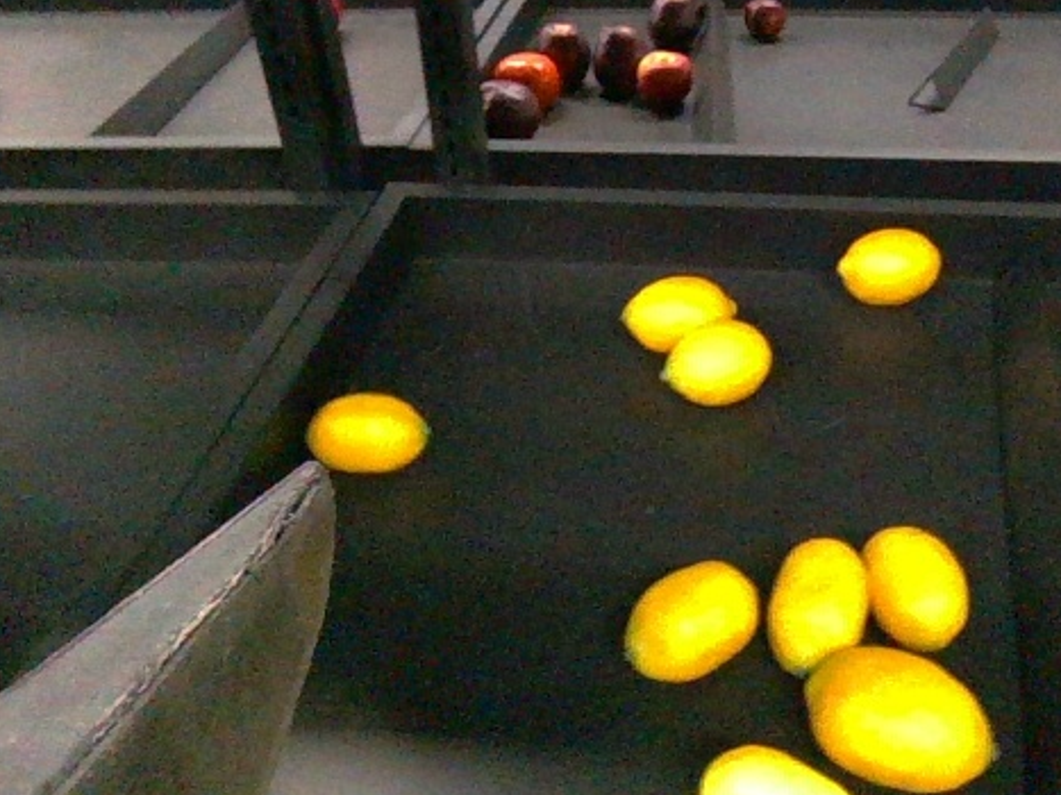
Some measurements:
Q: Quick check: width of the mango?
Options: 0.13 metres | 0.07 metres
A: 0.07 metres
